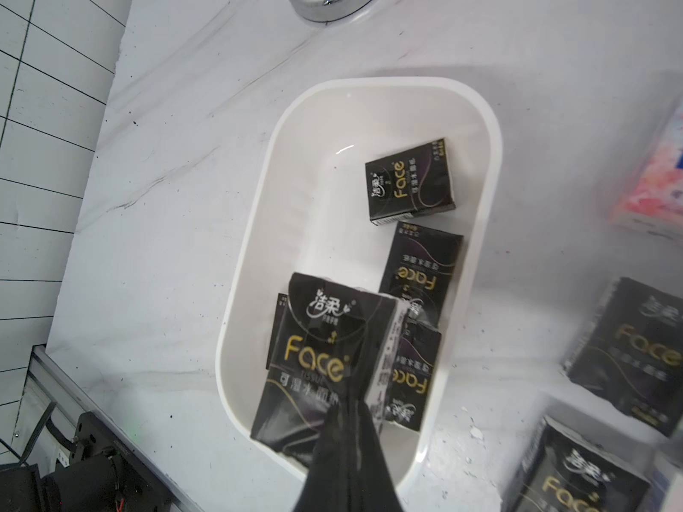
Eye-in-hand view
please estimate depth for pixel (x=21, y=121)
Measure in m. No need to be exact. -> 0.43 m
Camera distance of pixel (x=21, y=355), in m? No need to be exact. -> 0.49 m
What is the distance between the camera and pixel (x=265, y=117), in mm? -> 324 mm
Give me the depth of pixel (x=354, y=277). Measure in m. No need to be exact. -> 0.25 m
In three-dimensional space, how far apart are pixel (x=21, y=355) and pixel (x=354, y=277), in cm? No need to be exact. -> 62 cm
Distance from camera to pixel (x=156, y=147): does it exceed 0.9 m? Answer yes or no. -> No
